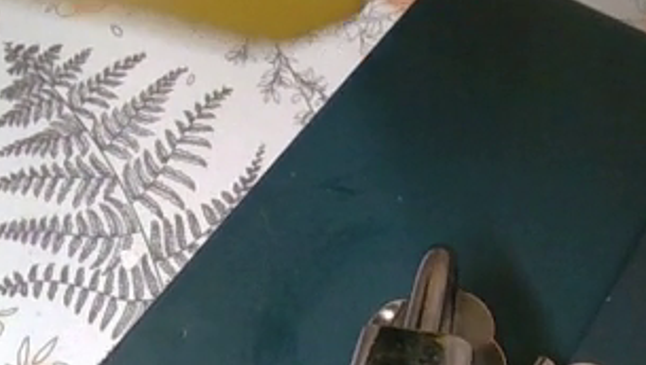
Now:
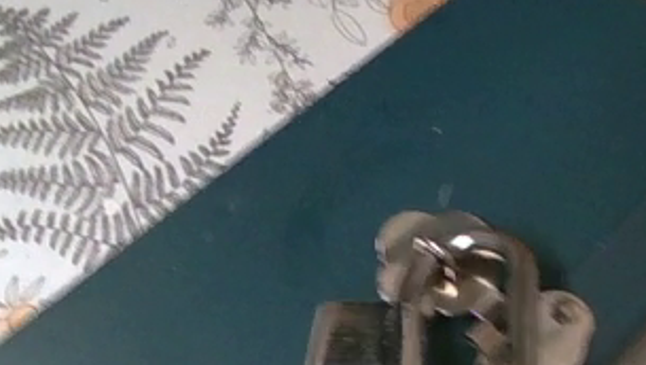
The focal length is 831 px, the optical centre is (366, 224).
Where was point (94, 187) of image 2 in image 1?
[110, 238]
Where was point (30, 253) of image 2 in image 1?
[42, 311]
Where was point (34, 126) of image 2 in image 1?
[46, 171]
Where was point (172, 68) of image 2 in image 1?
[192, 108]
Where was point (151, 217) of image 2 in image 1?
[172, 270]
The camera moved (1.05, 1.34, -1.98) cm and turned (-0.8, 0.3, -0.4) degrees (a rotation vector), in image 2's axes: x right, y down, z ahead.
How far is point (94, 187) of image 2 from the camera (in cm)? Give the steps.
Match in image 1: (110, 238)
Lens distortion: small
Without the rotation = (110, 238) rotated by (0.8, -0.3, 0.4) degrees = (105, 225)
Shift in y = 225 − 187 = 38 px
Pixels from centre = 225 − 224 = 1 px
Depth = (focal length × move down − pixels from centre × move ahead) ÷ shift = (831 × 1.34 − 1 × (-1.98)) ÷ 38 = (1113.54 − (-1.98)) ÷ 38 = 1115.52 ÷ 38 = 29.4 cm
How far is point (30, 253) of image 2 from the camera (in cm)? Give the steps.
Match in image 1: (42, 311)
Lens distortion: small
Without the rotation = (42, 311) rotated by (0.8, -0.3, 0.4) degrees = (37, 297)
Shift in y = 297 − 253 = 44 px
Pixels from centre = 297 − 224 = 73 px
Depth = (focal length × move down − pixels from centre × move ahead) ÷ shift = (831 × 1.34 − 73 × (-1.98)) ÷ 44 = (1113.54 − (-144.54)) ÷ 44 = 1258.08 ÷ 44 = 28.6 cm
